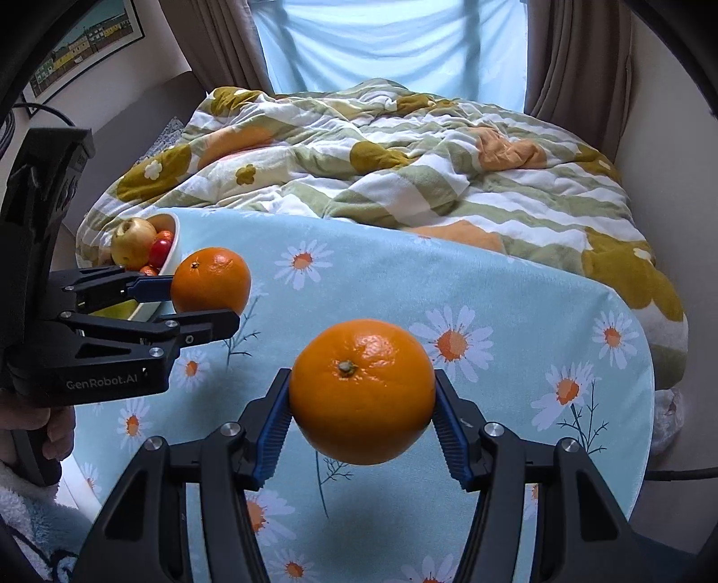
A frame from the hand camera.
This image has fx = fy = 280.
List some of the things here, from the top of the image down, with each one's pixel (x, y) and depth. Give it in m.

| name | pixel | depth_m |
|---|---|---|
| patterned bed comforter | [383, 153] | 0.564 |
| red tomato | [167, 235] | 0.258 |
| yellow apple | [132, 241] | 0.246 |
| red tomato | [159, 251] | 0.235 |

